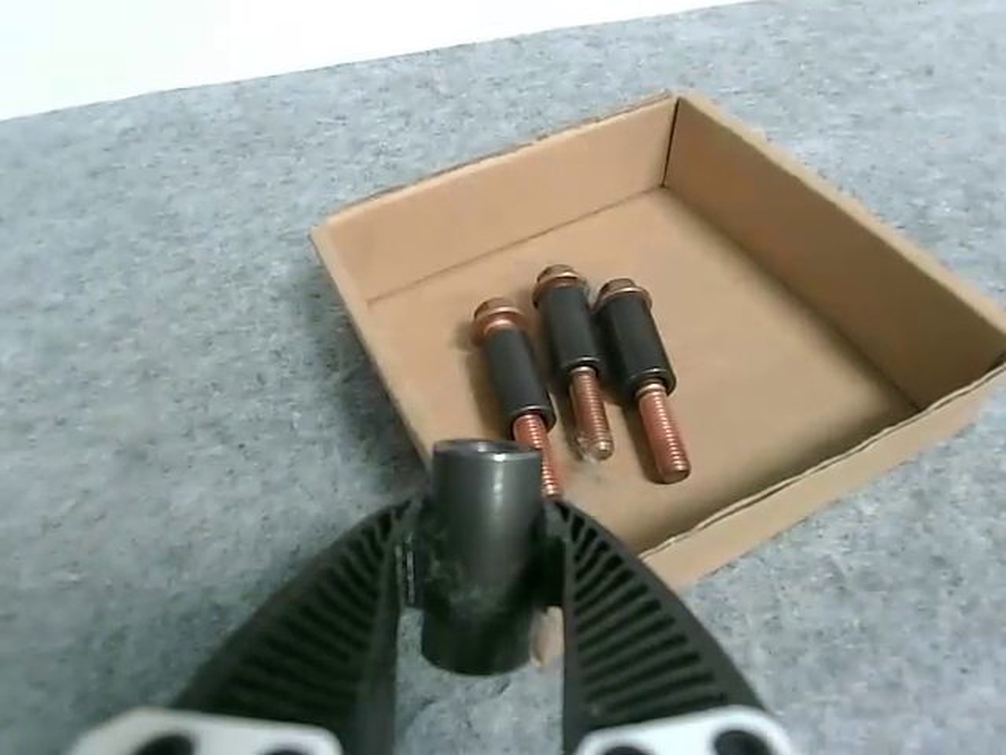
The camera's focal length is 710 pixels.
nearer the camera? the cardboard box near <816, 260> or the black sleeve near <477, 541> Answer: Looks like the black sleeve.
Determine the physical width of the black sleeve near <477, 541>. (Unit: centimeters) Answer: 2.1 cm or so.
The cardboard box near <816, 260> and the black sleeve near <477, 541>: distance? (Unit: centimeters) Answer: The distance is about 18.5 cm.
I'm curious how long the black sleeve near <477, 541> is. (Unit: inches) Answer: I make the black sleeve near <477, 541> about 1.4 in.
